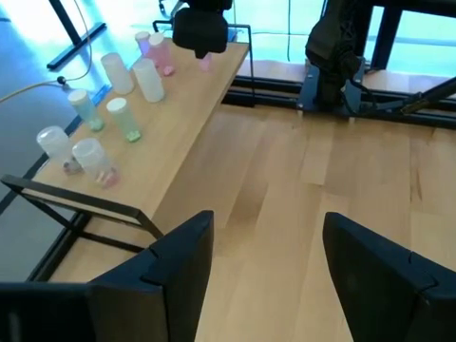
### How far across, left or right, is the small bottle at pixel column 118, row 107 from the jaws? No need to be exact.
left: 7 in

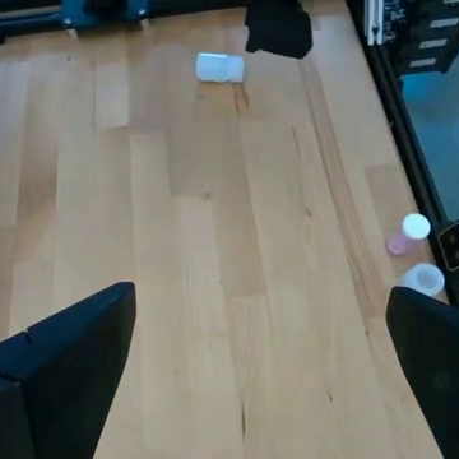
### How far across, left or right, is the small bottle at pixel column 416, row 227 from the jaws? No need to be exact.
right: 7 in

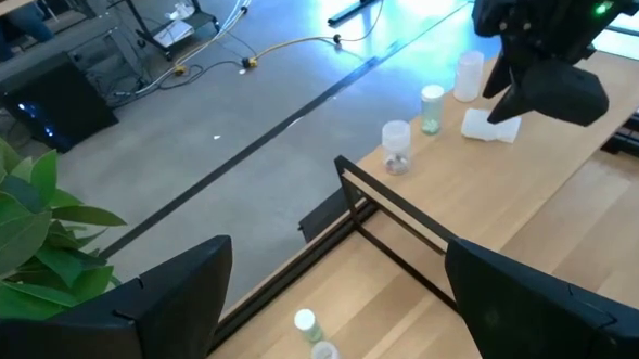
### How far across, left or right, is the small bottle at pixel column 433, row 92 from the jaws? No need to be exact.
right: 5 in

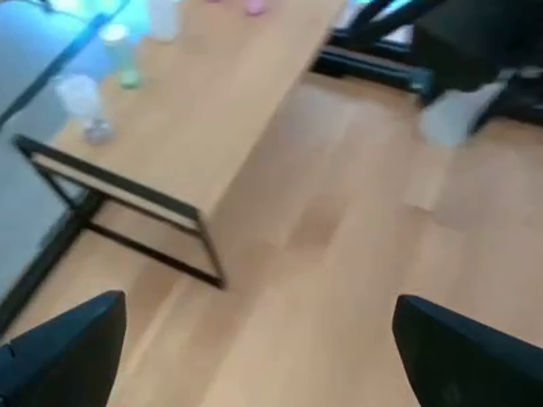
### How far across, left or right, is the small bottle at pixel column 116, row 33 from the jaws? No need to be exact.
left: 4 in

